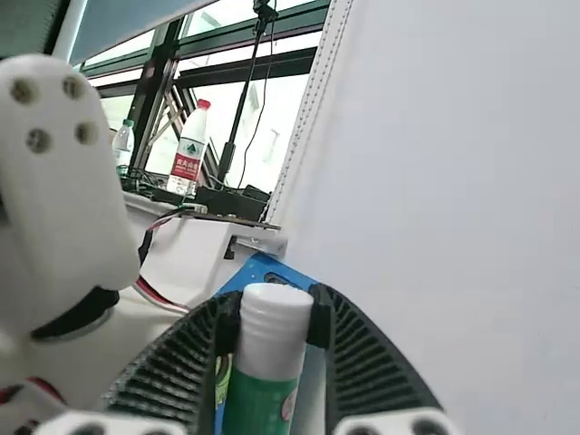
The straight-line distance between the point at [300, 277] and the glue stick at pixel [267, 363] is 44 cm.
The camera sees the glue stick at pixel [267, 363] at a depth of 12 cm.
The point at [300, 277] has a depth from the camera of 55 cm.
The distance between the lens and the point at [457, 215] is 47 cm.
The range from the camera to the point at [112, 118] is 164 cm.
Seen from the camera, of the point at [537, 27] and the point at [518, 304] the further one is the point at [537, 27].
